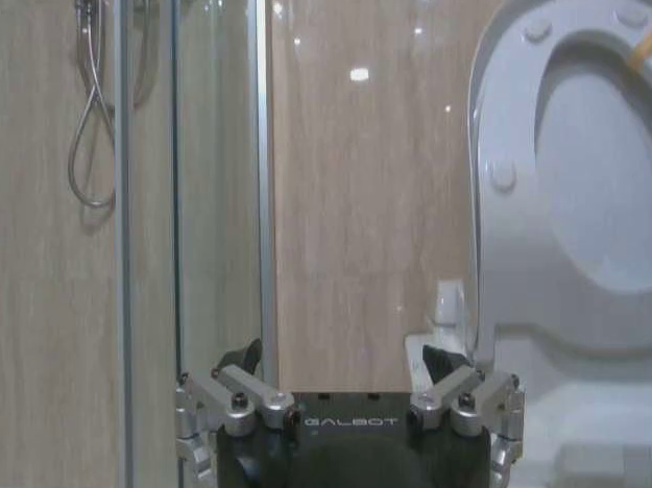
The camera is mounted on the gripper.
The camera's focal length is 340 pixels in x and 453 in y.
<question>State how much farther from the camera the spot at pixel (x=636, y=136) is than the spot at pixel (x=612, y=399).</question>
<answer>Approximately 6.7cm</answer>
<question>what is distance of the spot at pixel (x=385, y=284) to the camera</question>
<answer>Approximately 80.9cm</answer>
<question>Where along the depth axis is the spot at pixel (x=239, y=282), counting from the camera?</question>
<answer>Approximately 80.4cm</answer>
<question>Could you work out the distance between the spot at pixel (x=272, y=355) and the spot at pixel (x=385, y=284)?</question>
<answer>Approximately 30.4cm</answer>
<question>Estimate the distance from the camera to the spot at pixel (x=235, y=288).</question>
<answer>Approximately 79.6cm</answer>
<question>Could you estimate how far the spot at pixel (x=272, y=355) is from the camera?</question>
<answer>Approximately 82.6cm</answer>
